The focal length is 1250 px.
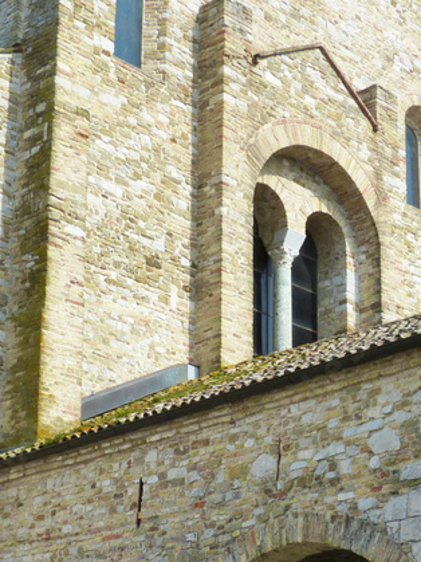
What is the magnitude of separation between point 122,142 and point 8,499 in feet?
18.0

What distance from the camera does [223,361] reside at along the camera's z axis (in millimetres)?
16979

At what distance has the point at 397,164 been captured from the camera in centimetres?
2133

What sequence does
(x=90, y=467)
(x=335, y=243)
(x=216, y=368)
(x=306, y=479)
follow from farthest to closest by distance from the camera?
1. (x=335, y=243)
2. (x=216, y=368)
3. (x=90, y=467)
4. (x=306, y=479)

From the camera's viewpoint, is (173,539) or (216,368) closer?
(173,539)

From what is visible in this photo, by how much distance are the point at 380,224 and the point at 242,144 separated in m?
2.98

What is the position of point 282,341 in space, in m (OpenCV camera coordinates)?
(1.06, 0.90, 18.55)

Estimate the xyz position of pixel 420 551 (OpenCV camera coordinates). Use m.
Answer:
(1.70, 2.18, 9.93)

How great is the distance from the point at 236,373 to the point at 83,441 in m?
1.81

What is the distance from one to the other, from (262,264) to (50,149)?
456 centimetres

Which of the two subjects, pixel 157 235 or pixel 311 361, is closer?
pixel 311 361

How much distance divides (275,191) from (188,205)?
1852mm

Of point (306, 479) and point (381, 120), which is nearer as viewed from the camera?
point (306, 479)

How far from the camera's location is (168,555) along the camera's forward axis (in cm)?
1205

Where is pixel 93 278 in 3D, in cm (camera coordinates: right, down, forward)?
(-152, -3, 1638)

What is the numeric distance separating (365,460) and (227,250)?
7368mm

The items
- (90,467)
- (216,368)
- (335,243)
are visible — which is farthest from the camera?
(335,243)

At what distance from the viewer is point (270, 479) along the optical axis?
11348 mm

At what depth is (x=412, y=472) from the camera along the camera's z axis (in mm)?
10195

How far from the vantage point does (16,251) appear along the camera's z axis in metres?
16.2

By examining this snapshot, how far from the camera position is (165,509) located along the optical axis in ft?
40.2

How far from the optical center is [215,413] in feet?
39.7

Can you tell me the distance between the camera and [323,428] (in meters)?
11.1
